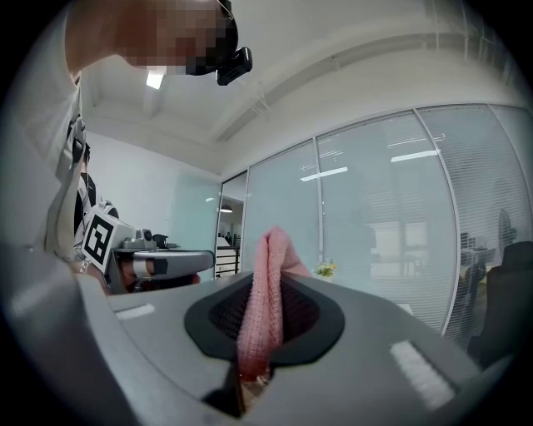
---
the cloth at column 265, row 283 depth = 0.09 m
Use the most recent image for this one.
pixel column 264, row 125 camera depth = 2.01 m
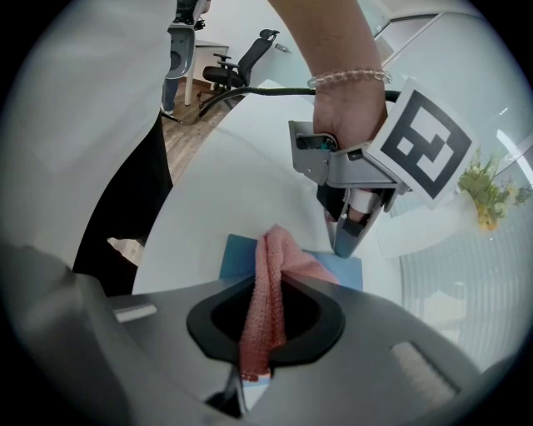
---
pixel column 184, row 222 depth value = 0.11 m
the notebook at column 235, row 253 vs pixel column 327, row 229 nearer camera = The notebook at column 235, row 253
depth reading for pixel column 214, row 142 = 0.16 m
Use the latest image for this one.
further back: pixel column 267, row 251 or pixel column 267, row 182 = Pixel column 267, row 182
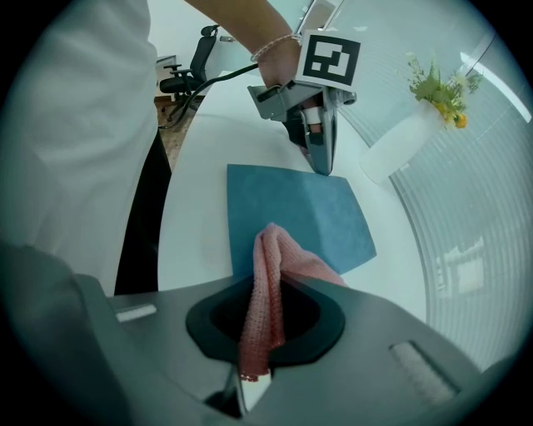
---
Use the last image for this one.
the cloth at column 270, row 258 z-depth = 0.11 m
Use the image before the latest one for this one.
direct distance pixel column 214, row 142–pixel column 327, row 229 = 0.21 m
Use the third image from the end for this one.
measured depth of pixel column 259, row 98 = 1.62 m
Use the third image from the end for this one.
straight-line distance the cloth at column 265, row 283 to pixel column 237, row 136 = 3.11 m
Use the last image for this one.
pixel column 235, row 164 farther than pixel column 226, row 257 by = 0.05 m
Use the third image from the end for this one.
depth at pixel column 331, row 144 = 1.16 m
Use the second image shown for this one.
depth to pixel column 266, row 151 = 0.19 m
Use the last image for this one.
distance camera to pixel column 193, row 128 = 0.18 m
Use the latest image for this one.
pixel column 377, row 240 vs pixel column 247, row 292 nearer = Pixel column 247, row 292
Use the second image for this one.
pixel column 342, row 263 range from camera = 0.16 m
